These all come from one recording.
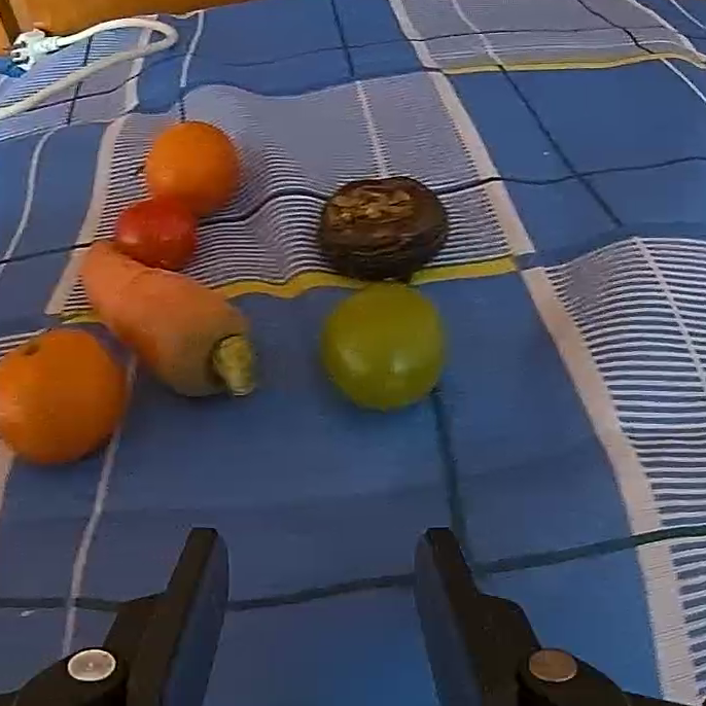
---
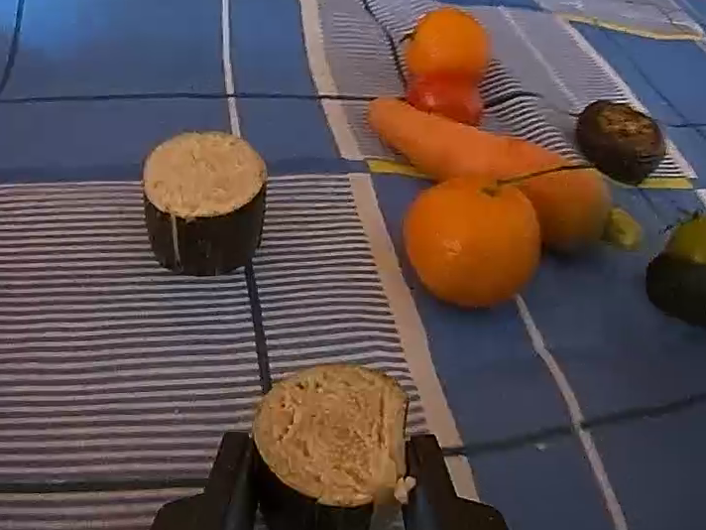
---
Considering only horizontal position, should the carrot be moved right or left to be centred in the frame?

Left

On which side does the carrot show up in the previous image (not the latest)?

Left

